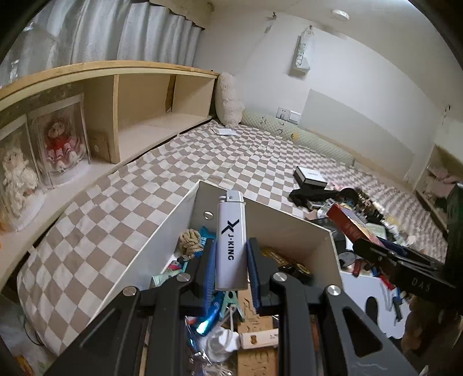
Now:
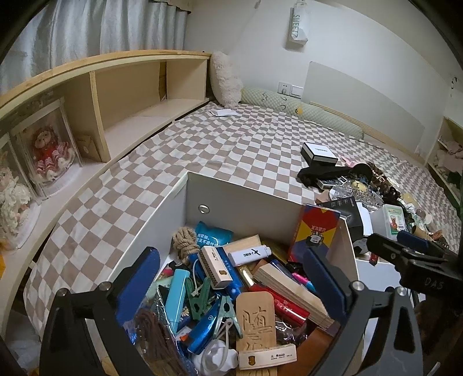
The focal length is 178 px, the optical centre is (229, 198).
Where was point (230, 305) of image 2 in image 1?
[233, 293]
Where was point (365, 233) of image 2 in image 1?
[347, 248]
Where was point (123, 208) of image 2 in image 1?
[131, 208]
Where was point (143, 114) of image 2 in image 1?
[149, 123]
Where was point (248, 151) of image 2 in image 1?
[245, 170]
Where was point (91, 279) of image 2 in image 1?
[96, 269]
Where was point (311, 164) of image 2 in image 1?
[302, 186]
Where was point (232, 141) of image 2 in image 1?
[231, 160]
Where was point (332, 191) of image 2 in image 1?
[320, 211]
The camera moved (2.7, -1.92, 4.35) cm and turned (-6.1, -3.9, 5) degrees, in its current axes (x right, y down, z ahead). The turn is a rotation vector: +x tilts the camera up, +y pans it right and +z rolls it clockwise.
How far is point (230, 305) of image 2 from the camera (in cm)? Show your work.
In image 1: (233, 293)
Lens distortion: too large to triangulate
Depth ≈ 16.4 cm
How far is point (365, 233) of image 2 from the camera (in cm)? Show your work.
In image 1: (347, 248)
Lens distortion: too large to triangulate
Depth ≈ 29.4 cm
